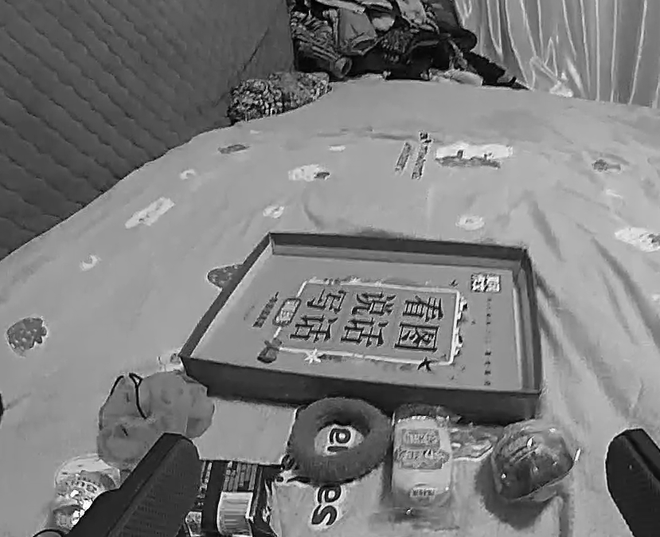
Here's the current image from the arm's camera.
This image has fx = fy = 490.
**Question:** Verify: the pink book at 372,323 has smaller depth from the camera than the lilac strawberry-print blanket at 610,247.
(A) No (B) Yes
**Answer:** B

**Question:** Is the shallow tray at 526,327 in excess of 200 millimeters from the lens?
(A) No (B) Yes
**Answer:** B

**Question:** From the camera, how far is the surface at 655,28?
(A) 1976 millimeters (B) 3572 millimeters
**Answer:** A

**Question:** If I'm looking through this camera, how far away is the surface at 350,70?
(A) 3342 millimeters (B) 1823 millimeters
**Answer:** B

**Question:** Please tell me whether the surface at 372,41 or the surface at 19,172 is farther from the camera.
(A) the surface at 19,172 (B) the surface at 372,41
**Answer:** B

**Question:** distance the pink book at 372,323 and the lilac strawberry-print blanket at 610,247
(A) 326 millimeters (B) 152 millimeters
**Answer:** A

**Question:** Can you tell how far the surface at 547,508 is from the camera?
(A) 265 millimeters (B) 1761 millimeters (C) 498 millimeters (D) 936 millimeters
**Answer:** A

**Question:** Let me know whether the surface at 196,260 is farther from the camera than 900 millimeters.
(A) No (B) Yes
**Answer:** A

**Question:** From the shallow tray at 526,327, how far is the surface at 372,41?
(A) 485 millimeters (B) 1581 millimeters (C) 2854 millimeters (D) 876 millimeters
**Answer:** B

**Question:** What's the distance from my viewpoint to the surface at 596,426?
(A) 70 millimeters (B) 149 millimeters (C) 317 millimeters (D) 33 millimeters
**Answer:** C

